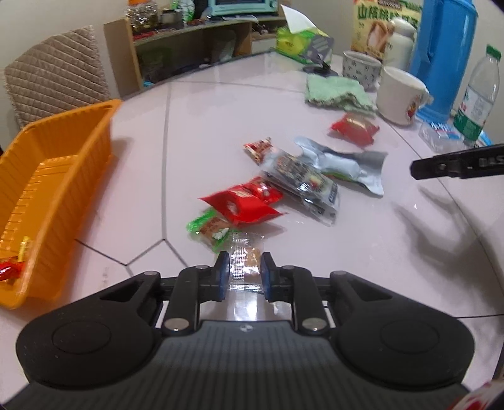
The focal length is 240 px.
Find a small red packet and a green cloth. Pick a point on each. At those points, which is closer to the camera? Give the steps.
Small red packet: pixel (237, 204), depth ≈ 18.8 cm
Green cloth: pixel (343, 93), depth ≈ 34.0 cm
Comparison: 18.8 < 34.0
Answer: small red packet
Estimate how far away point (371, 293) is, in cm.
7.3
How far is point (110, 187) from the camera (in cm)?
24.7
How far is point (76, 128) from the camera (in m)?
0.264
